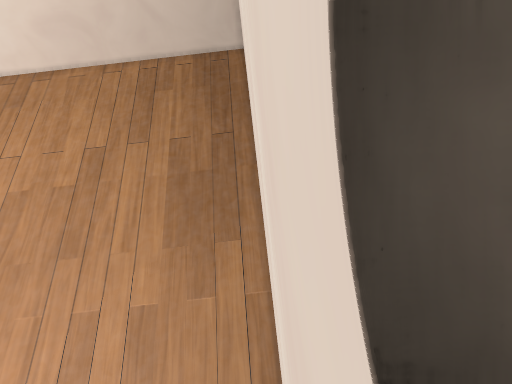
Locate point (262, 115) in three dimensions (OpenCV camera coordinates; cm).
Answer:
(0.2, -2.6, 13.8)

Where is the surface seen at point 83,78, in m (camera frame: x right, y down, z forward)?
(-1.143, -0.752, 2.637)

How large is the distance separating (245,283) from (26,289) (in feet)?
3.12

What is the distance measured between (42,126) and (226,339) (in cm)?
172.4

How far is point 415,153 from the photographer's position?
0.21 m

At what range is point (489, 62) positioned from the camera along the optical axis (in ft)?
0.45

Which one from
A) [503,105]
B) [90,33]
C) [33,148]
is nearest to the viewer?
[503,105]

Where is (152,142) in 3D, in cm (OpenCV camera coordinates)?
(-57.7, -27.6, 221.8)

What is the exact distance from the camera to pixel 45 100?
2523 millimetres

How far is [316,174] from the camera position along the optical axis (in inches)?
1.06

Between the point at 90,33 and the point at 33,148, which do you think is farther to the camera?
the point at 90,33

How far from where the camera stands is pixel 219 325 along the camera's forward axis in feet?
5.13

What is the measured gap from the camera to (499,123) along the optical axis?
0.14m

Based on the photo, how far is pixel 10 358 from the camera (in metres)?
1.55

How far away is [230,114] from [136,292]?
3.730ft

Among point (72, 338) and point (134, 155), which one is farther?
point (134, 155)

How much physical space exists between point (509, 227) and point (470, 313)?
0.05m

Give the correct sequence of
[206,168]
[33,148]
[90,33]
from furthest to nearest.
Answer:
[90,33] → [33,148] → [206,168]

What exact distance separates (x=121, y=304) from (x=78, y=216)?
55.0 cm

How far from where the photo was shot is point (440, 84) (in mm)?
174

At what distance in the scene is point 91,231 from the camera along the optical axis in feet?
6.17

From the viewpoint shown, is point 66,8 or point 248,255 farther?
point 66,8

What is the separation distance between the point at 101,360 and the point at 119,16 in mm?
1989
